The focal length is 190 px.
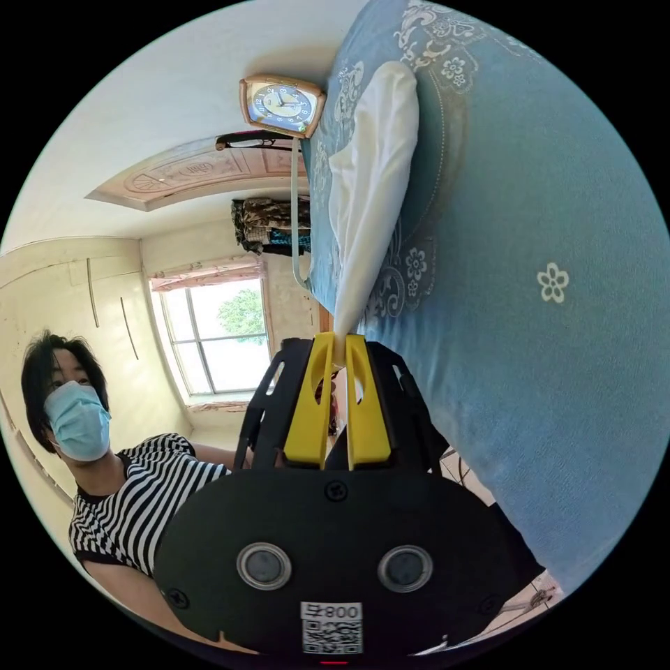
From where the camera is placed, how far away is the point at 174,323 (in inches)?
133.89

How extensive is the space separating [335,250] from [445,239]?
1.561 feet

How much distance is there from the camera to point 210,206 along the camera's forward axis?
2.02 meters

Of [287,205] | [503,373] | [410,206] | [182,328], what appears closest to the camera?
[503,373]

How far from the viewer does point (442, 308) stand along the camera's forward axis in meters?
0.19

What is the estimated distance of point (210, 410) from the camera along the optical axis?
3.80 metres

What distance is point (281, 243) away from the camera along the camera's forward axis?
2.63 m

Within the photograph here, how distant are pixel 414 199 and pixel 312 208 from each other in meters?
0.90

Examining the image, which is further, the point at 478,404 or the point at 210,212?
the point at 210,212

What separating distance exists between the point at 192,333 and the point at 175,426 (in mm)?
2159

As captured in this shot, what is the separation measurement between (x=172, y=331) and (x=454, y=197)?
4969 millimetres

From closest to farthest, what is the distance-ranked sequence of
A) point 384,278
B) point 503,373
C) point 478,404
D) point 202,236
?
point 503,373 < point 478,404 < point 384,278 < point 202,236

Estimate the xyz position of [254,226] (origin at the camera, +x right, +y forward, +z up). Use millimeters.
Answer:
(-1006, 2111, 1430)

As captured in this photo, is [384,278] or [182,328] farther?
[182,328]

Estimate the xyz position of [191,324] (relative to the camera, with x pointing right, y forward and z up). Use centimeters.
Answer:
(-302.2, 349.5, 31.3)

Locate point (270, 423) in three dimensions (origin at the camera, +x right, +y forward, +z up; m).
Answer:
(-0.024, 0.068, -0.031)

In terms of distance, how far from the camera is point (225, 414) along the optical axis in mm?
3893

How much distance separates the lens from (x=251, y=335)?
3796 millimetres

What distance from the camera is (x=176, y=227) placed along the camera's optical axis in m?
2.39

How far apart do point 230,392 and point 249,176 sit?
429.8 cm

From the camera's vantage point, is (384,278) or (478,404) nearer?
(478,404)

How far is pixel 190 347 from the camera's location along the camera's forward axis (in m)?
3.68

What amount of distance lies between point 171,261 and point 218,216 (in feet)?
4.24
